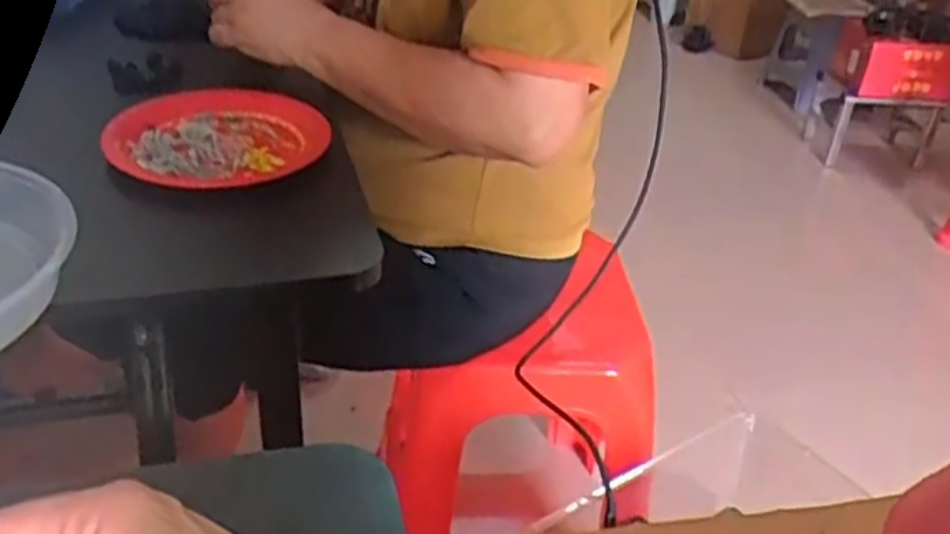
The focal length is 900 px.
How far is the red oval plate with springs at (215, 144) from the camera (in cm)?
70.3
